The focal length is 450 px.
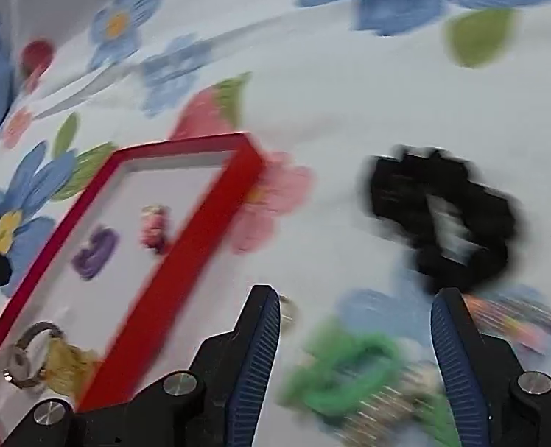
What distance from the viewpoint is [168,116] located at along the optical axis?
0.468 meters

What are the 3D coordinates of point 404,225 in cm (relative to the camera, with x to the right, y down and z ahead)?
(6.3, 0.2, 21.5)

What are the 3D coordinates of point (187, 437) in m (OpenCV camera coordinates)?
(-0.017, 0.038, 0.074)

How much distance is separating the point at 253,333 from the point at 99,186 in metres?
0.391

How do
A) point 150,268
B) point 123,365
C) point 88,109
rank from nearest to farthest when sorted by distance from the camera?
point 123,365, point 150,268, point 88,109

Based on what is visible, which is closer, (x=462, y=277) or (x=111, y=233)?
(x=462, y=277)

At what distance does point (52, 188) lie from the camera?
50.2 centimetres

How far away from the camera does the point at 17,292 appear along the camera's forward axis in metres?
0.383

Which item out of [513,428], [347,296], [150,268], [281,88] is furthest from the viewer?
[281,88]

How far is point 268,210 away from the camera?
29.1cm

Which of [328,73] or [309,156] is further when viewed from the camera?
[328,73]

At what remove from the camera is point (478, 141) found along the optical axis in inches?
9.13

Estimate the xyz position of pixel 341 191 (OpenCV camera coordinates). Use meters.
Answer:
(0.039, -0.019, 0.265)

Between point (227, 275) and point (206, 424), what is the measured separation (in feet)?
0.661

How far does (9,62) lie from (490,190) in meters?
0.863

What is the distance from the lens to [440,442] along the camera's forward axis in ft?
0.504

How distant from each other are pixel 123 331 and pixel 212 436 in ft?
0.616

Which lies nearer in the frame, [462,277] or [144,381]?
[462,277]

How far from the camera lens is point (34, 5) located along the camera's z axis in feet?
2.013

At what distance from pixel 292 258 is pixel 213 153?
0.135 metres

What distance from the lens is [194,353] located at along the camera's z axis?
0.252 m

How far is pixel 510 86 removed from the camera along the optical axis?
9.47 inches

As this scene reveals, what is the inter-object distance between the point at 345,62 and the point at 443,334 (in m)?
0.273
